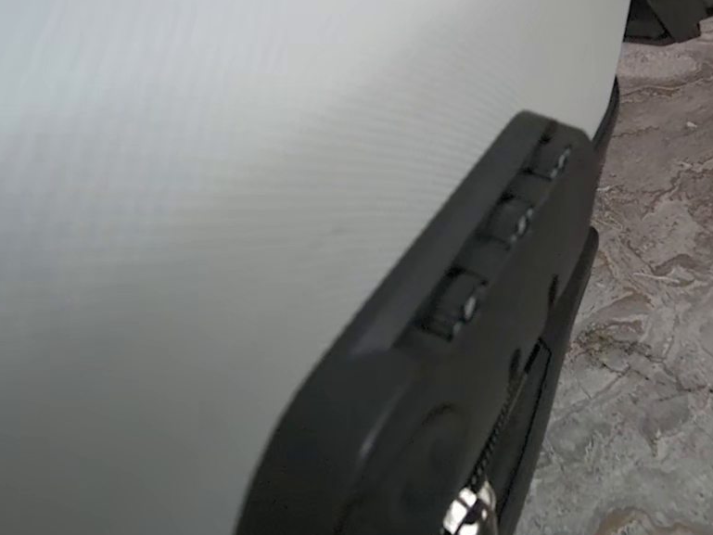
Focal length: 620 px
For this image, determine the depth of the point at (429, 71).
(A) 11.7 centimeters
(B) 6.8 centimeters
(B) 6.8 centimeters
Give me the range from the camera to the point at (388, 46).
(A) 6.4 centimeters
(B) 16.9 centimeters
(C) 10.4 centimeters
(A) 6.4 centimeters
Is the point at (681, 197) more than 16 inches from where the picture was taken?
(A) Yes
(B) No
(B) No
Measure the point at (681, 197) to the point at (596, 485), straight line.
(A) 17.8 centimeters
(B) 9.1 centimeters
(A) 17.8 centimeters
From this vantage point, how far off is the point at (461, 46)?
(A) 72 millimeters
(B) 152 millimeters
(A) 72 millimeters
